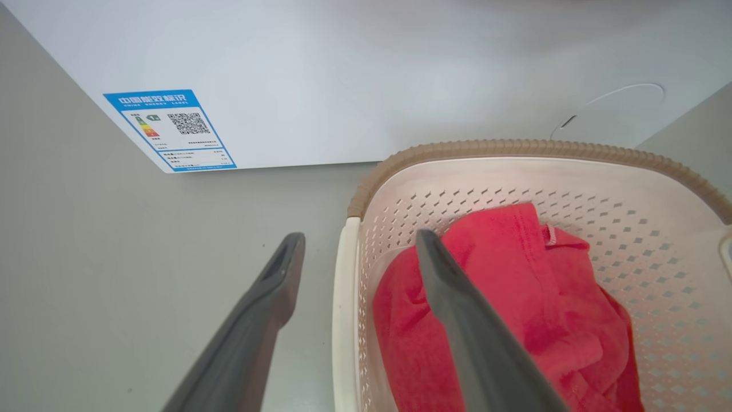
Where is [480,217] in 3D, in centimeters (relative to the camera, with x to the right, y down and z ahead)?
(10.3, 0.0, 25.3)

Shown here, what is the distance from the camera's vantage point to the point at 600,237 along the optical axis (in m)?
0.253

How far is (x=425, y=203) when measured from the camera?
236 mm

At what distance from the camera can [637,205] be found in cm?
22.1

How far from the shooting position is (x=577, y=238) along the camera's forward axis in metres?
0.264

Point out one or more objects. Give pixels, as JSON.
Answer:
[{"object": "blue label", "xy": [170, 129]}, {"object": "white washing machine", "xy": [354, 63]}]

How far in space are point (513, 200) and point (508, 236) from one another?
33 mm

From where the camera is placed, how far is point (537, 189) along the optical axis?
0.785ft

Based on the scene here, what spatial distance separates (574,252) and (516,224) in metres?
0.065

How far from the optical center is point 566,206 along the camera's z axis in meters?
0.250

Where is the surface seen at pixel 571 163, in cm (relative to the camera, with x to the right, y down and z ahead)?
(15.8, -4.1, 21.3)

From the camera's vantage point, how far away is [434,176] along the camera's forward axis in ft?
0.712

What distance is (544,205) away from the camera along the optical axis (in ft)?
0.833
